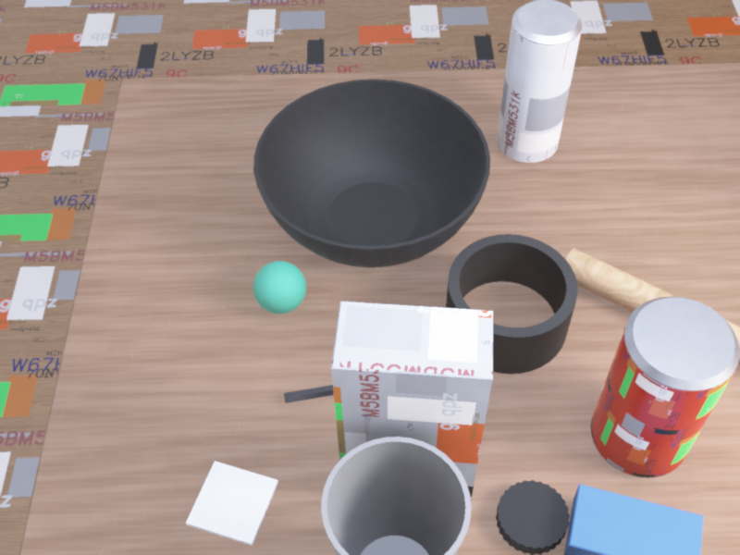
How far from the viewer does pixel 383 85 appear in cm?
75.6

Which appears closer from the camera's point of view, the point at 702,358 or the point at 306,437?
the point at 702,358

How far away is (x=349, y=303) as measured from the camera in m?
0.500

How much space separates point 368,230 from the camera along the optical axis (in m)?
0.744

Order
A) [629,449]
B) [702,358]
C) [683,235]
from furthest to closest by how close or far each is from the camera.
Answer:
1. [683,235]
2. [629,449]
3. [702,358]

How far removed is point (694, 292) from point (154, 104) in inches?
19.62

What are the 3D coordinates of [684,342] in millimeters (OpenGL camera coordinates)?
(183, -38, -534)

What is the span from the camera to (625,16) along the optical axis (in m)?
1.990

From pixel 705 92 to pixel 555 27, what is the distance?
22.7cm

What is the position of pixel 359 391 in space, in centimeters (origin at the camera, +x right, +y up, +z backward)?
(-0.6, -6.1, -49.2)

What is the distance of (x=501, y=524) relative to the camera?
1.916ft

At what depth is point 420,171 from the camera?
0.770 m

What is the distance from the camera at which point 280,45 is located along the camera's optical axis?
1.947 meters

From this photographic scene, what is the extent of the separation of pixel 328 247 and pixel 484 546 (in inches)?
9.01

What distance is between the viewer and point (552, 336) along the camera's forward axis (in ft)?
2.098

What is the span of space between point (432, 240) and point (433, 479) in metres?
0.195

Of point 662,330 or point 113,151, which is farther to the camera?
point 113,151

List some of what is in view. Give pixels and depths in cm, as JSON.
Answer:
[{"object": "bowl", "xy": [372, 171], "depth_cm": 78.0}]
